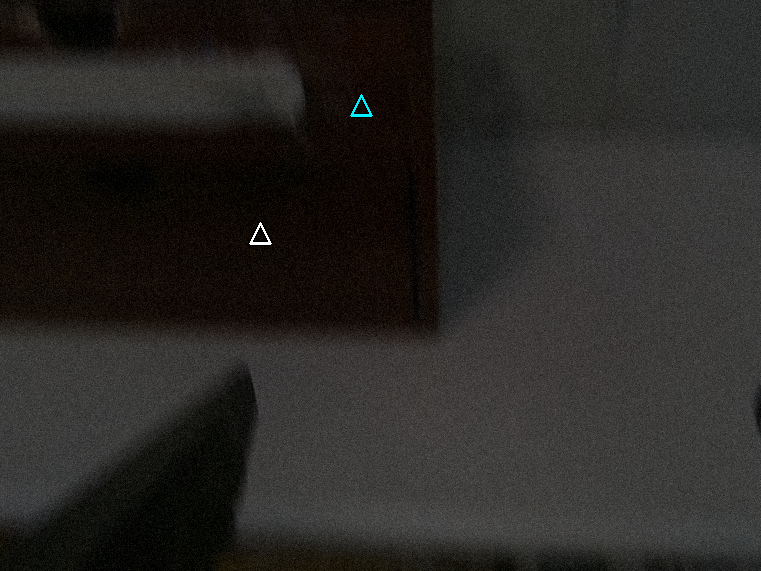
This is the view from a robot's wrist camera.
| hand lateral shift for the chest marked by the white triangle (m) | 0.114 to the left |
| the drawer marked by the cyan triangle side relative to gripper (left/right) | left |
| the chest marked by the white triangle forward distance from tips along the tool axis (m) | 0.232 |
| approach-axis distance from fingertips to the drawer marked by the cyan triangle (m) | 0.227 |
